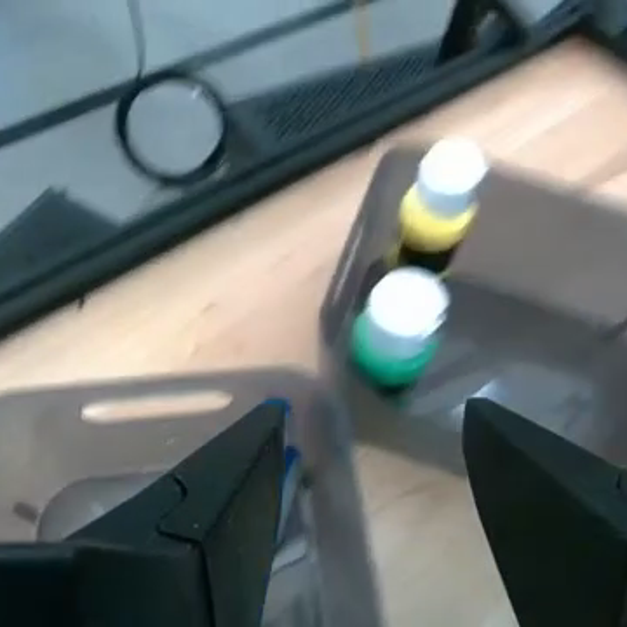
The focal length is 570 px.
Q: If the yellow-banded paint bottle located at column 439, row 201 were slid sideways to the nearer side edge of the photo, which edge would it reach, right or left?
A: Right.
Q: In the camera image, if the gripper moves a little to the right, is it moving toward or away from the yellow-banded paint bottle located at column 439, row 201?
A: Toward.
